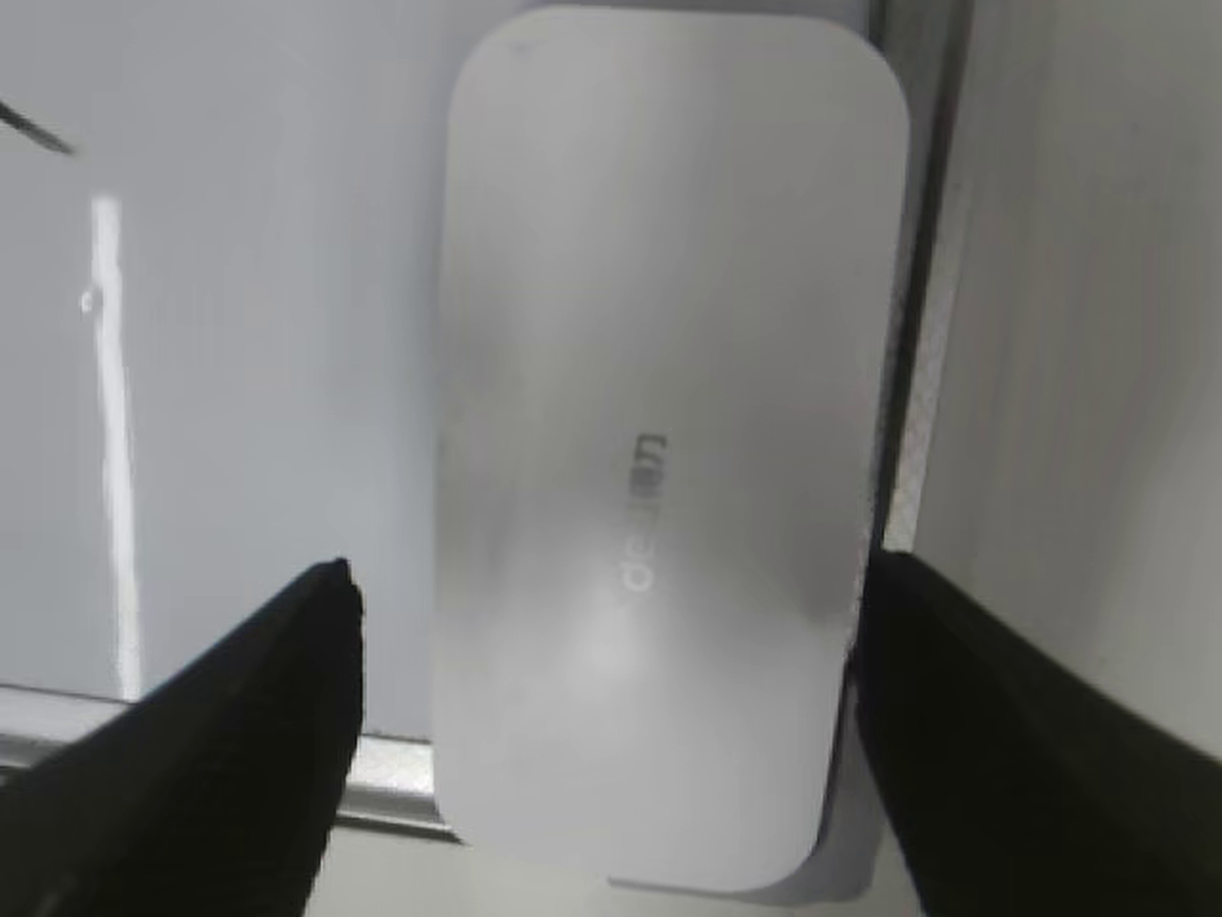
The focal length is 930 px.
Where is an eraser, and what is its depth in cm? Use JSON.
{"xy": [671, 438], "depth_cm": 13.4}
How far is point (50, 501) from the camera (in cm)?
18.4
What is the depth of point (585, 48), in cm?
13.1
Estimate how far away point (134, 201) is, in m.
0.169
